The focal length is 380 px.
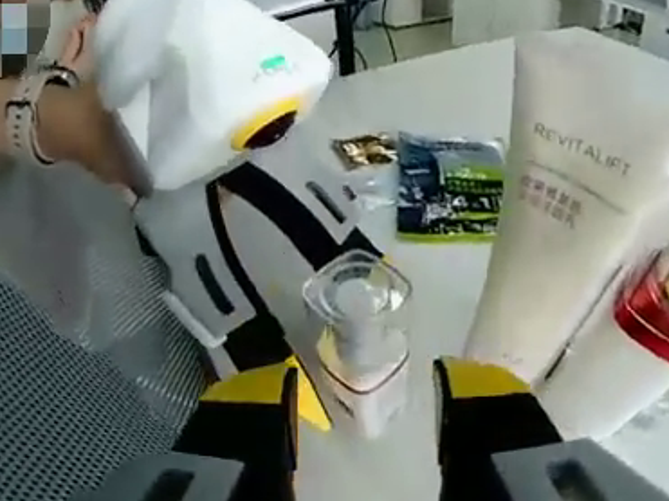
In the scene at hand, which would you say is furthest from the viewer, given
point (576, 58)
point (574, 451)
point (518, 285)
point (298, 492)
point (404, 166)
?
point (404, 166)

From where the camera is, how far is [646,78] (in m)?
0.062

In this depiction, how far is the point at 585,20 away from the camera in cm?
229.9

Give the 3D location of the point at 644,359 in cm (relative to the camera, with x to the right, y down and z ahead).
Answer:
(9.3, 3.9, 8.5)

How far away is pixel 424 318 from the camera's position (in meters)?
0.241

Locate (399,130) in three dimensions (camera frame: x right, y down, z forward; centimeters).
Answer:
(7.3, -13.6, 41.1)

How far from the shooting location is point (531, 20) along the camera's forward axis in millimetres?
1967

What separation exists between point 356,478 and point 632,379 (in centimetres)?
14.1

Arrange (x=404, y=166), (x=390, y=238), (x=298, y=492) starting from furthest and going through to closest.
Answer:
(x=404, y=166) → (x=390, y=238) → (x=298, y=492)

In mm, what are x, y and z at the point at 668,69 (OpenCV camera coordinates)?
(88, -44, 62)

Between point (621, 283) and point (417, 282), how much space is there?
17.0 centimetres

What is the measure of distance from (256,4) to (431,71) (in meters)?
0.296

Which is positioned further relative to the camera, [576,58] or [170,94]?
[170,94]

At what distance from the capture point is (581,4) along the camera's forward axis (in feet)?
6.985

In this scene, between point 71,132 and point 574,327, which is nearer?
point 574,327

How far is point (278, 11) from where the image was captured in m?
0.437

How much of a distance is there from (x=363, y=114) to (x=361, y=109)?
0.018 m

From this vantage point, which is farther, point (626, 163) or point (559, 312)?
point (559, 312)

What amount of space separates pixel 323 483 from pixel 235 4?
0.713 feet

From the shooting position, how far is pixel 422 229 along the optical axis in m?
0.296

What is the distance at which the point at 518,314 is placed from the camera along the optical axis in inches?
5.26

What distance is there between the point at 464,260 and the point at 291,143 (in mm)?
162

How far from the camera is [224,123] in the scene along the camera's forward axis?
0.102 metres
